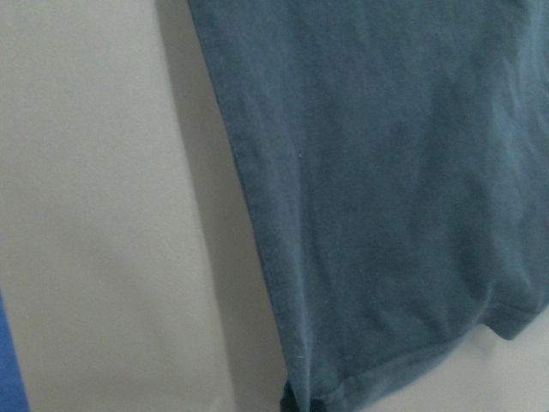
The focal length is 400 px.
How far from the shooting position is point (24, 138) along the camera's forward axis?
0.488ft

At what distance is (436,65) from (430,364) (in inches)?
5.99

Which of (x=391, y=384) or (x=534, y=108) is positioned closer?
(x=391, y=384)

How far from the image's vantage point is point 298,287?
0.161m

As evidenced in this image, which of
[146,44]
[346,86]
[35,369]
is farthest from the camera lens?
[346,86]

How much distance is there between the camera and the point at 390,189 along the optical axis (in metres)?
0.196

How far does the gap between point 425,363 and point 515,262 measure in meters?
0.069

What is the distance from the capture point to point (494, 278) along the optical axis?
19.4 cm

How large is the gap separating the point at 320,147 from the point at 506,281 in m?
0.113

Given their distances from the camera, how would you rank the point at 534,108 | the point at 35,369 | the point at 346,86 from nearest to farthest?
the point at 35,369 → the point at 346,86 → the point at 534,108

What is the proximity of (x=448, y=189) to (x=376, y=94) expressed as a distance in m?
0.060

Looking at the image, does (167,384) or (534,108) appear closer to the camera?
(167,384)

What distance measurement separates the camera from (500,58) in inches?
8.62

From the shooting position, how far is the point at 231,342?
0.541ft

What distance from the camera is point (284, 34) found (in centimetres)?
18.5

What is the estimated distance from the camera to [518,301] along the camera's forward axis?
20.1 centimetres

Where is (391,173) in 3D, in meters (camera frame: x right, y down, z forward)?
(0.058, -0.017, 0.198)

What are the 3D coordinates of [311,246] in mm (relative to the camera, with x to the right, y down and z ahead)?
(17, 17, 179)

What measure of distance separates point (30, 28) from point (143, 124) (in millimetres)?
55

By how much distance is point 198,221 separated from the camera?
16.6 centimetres

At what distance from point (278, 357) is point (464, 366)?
100 mm

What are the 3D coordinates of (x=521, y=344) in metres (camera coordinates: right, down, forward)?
(0.132, 0.073, 0.213)
